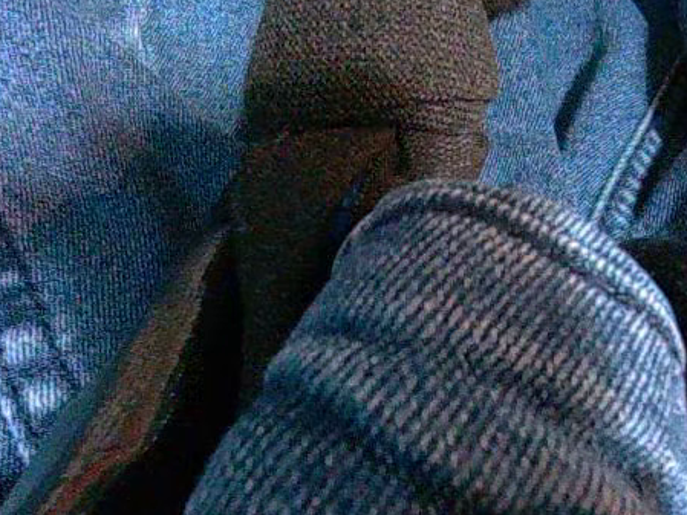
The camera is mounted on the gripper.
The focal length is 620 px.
If you measured from the camera, would the point at (14,297) or the point at (458,494) be closer?
[a] the point at (458,494)
[b] the point at (14,297)
[a]
I wonder if the point at (285,109) is further away from the camera than the point at (181,34).
[a] Yes
[b] No
[b]
From the camera, how far is the point at (432,402)?
[a] 1 inch
[b] 7 inches
[c] 4 inches
[d] 2 inches
[d]
